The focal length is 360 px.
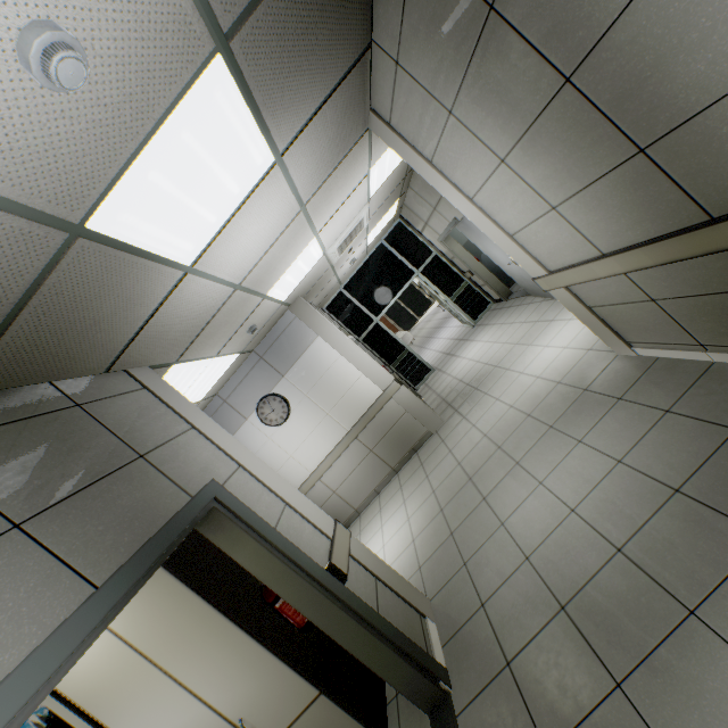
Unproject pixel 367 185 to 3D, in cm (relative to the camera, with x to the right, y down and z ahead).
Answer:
(5, -239, 489)

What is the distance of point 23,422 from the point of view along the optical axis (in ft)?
6.07

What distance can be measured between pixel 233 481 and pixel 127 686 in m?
1.54

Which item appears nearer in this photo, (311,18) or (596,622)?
(311,18)

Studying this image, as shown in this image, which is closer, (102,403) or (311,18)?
(311,18)

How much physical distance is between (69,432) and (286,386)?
4.30 meters

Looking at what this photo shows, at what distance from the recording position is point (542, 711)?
1962 millimetres

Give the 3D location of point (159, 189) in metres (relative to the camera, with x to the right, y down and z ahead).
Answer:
(-1.02, -0.87, 1.81)

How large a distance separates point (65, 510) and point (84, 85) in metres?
1.67

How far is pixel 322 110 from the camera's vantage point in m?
2.55

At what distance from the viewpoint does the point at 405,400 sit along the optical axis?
6.29 m

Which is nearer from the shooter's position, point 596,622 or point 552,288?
point 596,622

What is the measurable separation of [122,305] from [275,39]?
66.0 inches

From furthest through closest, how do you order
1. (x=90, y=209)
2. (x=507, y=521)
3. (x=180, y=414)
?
(x=507, y=521) > (x=180, y=414) > (x=90, y=209)

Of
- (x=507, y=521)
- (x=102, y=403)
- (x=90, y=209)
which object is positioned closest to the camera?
(x=90, y=209)

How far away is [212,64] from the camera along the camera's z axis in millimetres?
1560

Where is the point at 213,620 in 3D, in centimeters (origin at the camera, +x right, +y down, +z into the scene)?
(-103, 176, 250)

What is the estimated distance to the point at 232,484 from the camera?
268 centimetres

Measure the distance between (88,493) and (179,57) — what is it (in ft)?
6.44

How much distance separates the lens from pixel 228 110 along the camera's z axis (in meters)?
1.82

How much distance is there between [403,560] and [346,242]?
183 inches

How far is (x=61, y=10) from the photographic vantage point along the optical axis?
40.4 inches

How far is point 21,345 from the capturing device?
5.87ft
